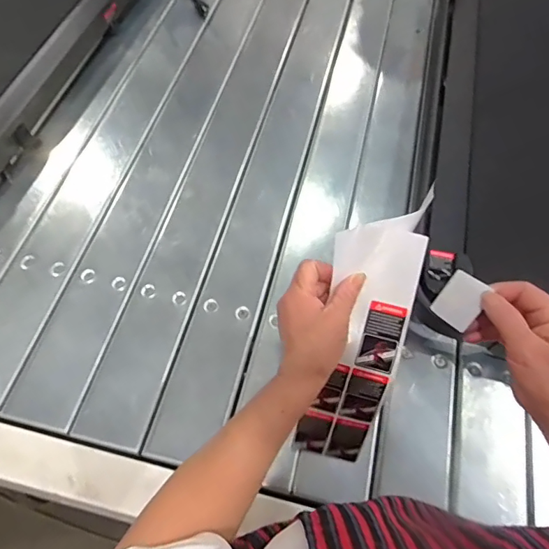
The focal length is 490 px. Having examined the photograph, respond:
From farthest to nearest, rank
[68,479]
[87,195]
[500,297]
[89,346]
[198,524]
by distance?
[87,195] > [89,346] > [68,479] > [500,297] > [198,524]

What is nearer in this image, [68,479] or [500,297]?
[500,297]

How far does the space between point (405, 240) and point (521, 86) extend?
3.736 feet

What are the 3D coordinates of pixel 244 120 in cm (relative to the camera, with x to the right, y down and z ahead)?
(-5.7, -29.0, 91.8)

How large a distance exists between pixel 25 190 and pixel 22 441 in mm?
456

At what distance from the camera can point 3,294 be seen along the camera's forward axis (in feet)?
2.45

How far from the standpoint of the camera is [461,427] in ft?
2.21

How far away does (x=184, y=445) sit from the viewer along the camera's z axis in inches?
24.73

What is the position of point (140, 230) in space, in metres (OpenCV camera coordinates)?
(-0.224, -0.073, 0.812)

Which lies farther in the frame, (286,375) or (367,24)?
(367,24)

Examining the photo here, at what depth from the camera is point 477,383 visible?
2.274ft

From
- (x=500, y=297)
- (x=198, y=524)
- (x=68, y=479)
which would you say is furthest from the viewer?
(x=68, y=479)

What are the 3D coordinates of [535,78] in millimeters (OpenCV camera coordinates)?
(685, -515, 1279)

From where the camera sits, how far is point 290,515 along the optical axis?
1.952 ft

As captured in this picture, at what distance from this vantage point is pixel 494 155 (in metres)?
1.49

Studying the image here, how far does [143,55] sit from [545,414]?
41.80 inches

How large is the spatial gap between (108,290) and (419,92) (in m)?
0.73

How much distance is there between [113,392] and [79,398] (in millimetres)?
46

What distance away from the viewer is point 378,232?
43.7 centimetres

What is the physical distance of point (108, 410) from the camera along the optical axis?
26.75 inches

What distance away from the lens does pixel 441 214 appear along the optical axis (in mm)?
910

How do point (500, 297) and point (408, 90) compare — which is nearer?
point (500, 297)

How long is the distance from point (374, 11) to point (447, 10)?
6.86 inches
